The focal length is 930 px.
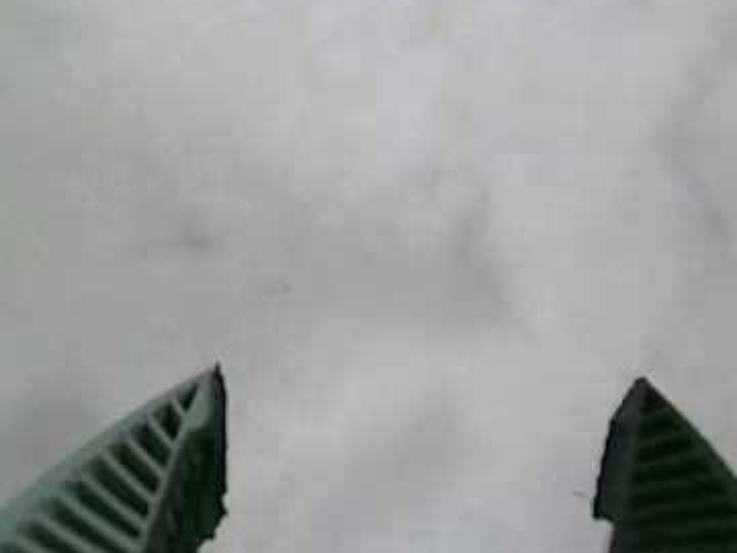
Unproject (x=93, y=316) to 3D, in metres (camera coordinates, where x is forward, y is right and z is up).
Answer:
(0.135, -0.041, -0.006)

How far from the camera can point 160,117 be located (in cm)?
13.2

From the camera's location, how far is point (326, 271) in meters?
0.136

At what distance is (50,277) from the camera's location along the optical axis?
135 mm

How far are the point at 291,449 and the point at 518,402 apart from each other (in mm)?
34

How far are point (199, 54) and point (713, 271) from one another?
7.9cm

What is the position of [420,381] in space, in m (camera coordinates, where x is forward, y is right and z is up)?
(0.139, 0.007, -0.015)

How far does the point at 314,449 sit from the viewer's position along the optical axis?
0.139 meters

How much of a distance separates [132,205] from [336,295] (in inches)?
1.29

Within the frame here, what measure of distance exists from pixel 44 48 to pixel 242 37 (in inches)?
1.15

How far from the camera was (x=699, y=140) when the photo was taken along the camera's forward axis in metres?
0.135

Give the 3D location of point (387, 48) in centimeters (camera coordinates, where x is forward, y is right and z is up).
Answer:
(13.2, 0.3, 3.2)

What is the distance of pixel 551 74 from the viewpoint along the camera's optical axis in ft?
0.438

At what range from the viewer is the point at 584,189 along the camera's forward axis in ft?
0.445

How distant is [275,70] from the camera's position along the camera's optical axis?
132 millimetres

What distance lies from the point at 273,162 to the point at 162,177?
0.016 metres

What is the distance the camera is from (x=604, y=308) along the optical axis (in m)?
0.138

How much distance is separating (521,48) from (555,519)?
0.222ft
